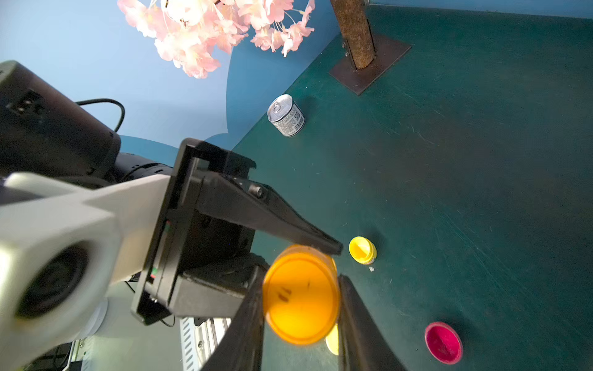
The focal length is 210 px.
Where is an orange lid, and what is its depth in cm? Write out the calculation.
Location: (301, 293)
Endpoints: (262, 295), (340, 295)
Size in the image = 340 − 262 = 78 px
True size ≈ 3.1 cm
Distance from the camera = focal length × true size / size in the image = 210 × 3.1 / 78 = 8.3 cm
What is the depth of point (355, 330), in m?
0.066
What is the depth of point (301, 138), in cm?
50.8
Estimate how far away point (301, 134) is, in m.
0.514
